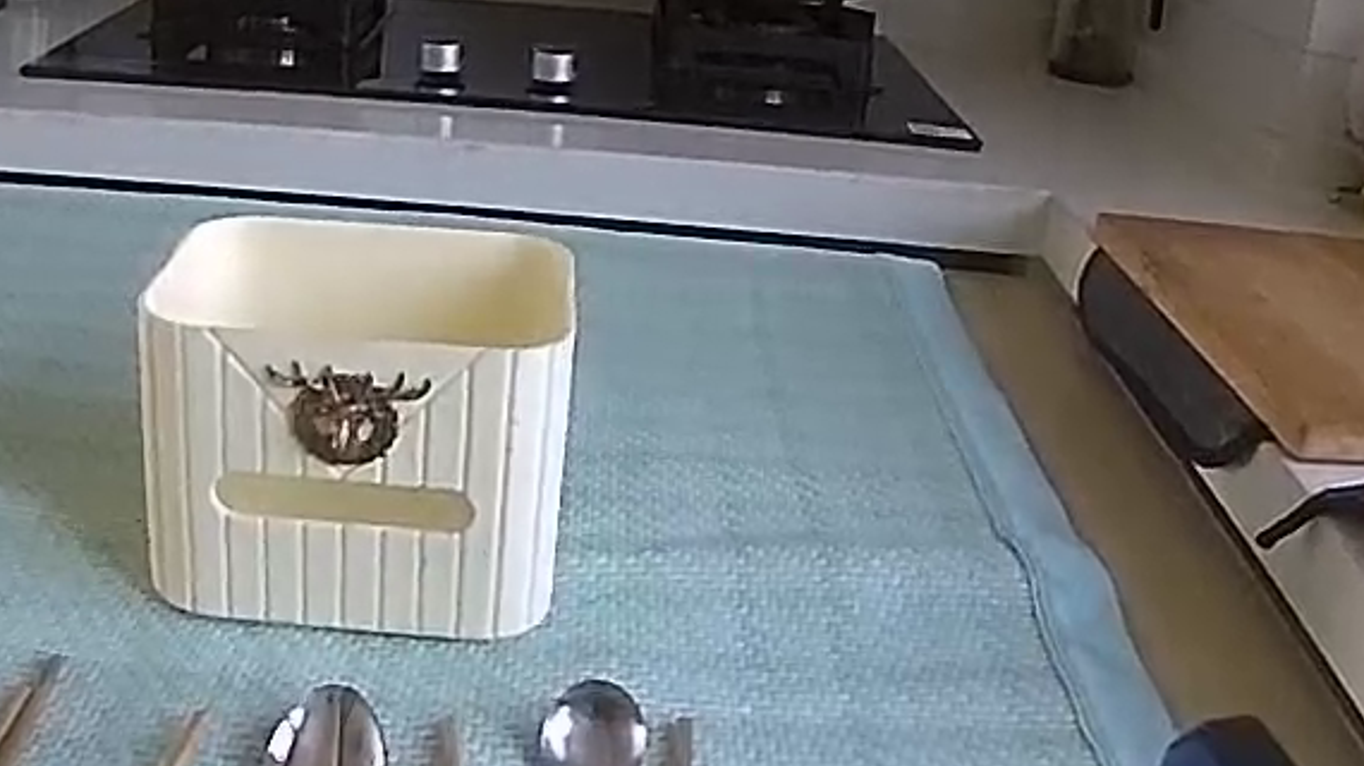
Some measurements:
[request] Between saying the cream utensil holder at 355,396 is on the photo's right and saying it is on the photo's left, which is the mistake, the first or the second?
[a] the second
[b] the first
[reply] [b] the first
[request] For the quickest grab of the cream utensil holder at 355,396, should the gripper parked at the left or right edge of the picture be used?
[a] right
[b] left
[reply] [b] left
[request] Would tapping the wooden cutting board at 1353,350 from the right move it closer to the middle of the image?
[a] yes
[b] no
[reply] [a] yes
